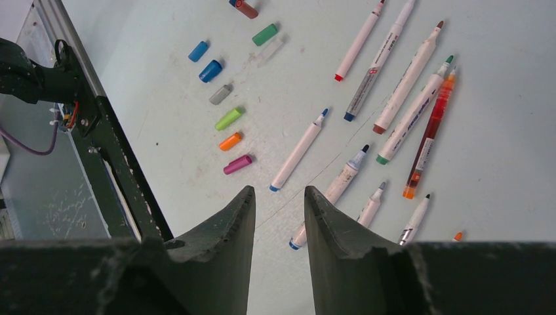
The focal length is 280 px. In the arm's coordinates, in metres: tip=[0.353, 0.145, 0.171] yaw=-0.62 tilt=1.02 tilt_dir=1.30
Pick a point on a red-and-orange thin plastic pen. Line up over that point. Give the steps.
Red-and-orange thin plastic pen: pixel (419, 163)
Spot straight below the gripper: (358, 180)
Gap right in the picture ≈ 0.059 m
Gap up in the picture ≈ 0.016 m
Picture right, in the arm's axes = (cos(yaw), sin(yaw)) = (cos(-0.62), sin(-0.62)) = (0.814, -0.581)
Picture up, in the arm's axes = (-sin(yaw), cos(yaw)) = (0.581, 0.814)
Move = gap right × picture right + gap up × picture up = 0.059 × (0.814, -0.581) + 0.016 × (0.581, 0.814) = (0.057, -0.021) m
New position = tip + move = (0.353, 0.145) + (0.057, -0.021) = (0.410, 0.124) m
Distance to move = √(0.057² + (-0.021)²) = 0.061 m
Lined up before the move (within 0.02 m)? 0.061 ≥ 0.02, so no
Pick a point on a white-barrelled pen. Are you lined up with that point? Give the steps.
White-barrelled pen: pixel (313, 129)
Spot straight below the gripper: (358, 180)
Gap right in the picture ≈ -0.045 m
Gap up in the picture ≈ 0.055 m
Picture right, in the arm's axes = (cos(yaw), sin(yaw)) = (cos(-0.62), sin(-0.62)) = (0.814, -0.581)
Picture up, in the arm's axes = (-sin(yaw), cos(yaw)) = (0.581, 0.814)
Move = gap right × picture right + gap up × picture up = -0.045 × (0.814, -0.581) + 0.055 × (0.581, 0.814) = (-0.005, 0.071) m
New position = tip + move = (0.353, 0.145) + (-0.005, 0.071) = (0.348, 0.216) m
Distance to move = √((-0.005)² + 0.071²) = 0.071 m
Lined up (within 0.02 m)? 0.071 ≥ 0.02, so no
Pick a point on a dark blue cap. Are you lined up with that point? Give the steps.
Dark blue cap: pixel (213, 69)
Spot straight below the gripper: (358, 180)
Gap right in the picture ≈ -0.183 m
Gap up in the picture ≈ 0.147 m
Picture right, in the arm's axes = (cos(yaw), sin(yaw)) = (cos(-0.62), sin(-0.62)) = (0.814, -0.581)
Picture up, in the arm's axes = (-sin(yaw), cos(yaw)) = (0.581, 0.814)
Move = gap right × picture right + gap up × picture up = -0.183 × (0.814, -0.581) + 0.147 × (0.581, 0.814) = (-0.064, 0.226) m
New position = tip + move = (0.353, 0.145) + (-0.064, 0.226) = (0.289, 0.371) m
Distance to move = √((-0.064)² + 0.226²) = 0.235 m
Lined up (within 0.02 m)? 0.235 ≥ 0.02, so no
